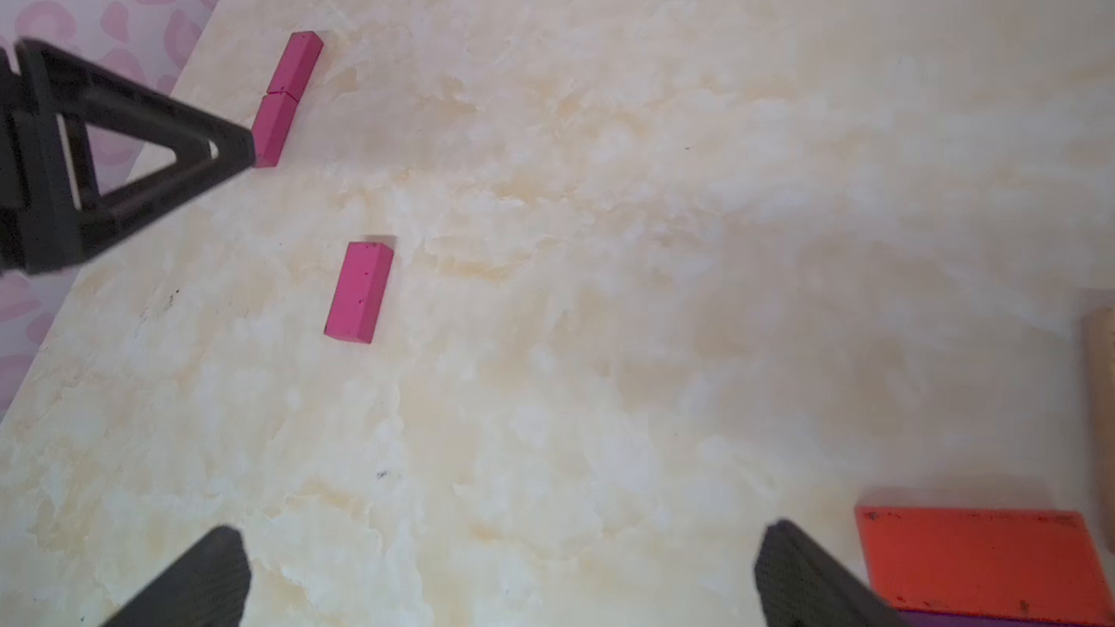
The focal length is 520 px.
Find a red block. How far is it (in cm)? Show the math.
Pixel: (367, 258)
Opposite edges: (346, 340), (372, 242)
Size in the image = √((372 − 346)² + (340 − 242)²) = 101 px
Actual size ≈ 6.1 cm
Depth = focal length × actual size ÷ size in the image = 520 × 6.1 ÷ 101 = 31.4 cm
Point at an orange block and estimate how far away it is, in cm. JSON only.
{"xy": [961, 561], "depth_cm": 17.6}
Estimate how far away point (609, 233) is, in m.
0.288
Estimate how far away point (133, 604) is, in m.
0.074
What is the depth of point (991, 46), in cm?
23.8
